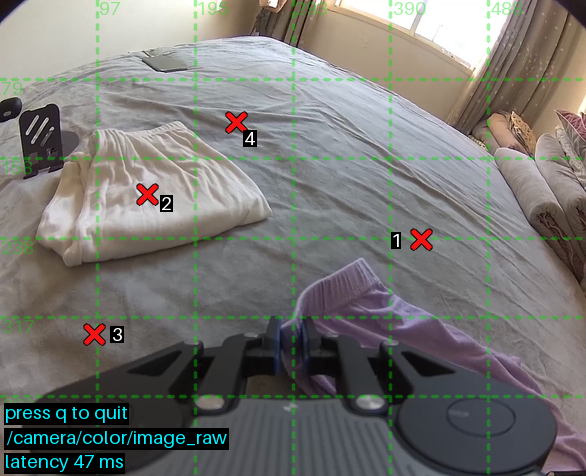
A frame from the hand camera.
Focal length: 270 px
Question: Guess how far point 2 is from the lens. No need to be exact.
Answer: 0.21 metres

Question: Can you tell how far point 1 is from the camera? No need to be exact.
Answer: 0.32 metres

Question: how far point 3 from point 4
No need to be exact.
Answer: 0.35 metres

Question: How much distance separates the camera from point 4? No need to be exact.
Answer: 0.37 metres

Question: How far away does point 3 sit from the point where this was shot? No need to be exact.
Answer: 0.13 metres

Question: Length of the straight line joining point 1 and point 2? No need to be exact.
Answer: 0.31 metres

